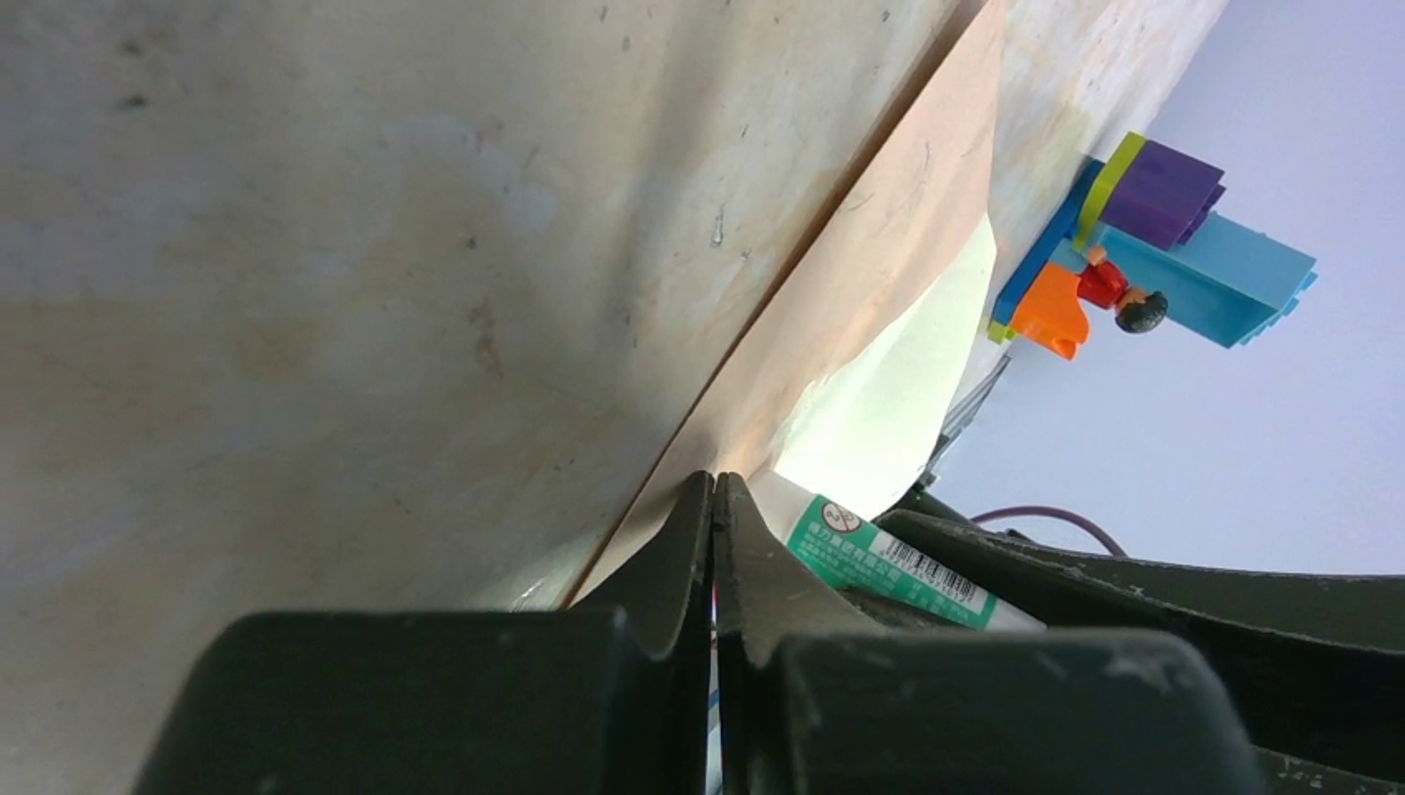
Tell me the width of the small coloured block near [1163, 194] in the real world. Answer in m. Leave out the unit.
Answer: 0.039
